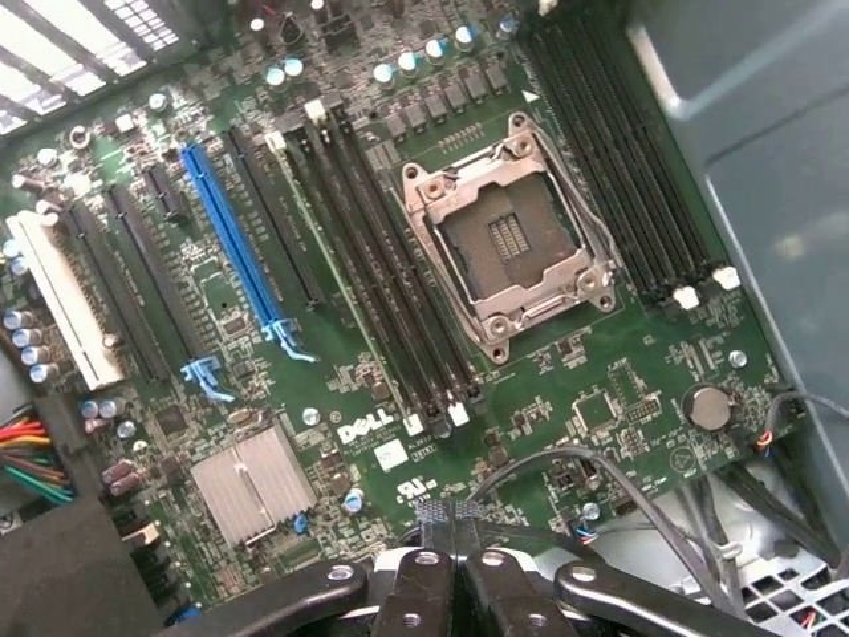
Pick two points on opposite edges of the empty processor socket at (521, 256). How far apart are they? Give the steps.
Real size ≈ 8.4 cm
Edges: (470, 154), (551, 316)
Apparent size = √((551 - 470)² + (316 - 154)²) = 181 px
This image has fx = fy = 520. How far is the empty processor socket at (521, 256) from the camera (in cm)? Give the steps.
Depth = focal length × real size / apparent size = 520 × 8.4 / 181 = 24.1 cm
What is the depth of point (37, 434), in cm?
22.3
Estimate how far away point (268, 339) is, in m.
0.232
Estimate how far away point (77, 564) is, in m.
0.198
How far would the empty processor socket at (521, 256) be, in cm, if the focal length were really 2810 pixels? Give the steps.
Depth = focal length × real size / apparent size = 2810 × 8.4 / 181 = 130.4 cm
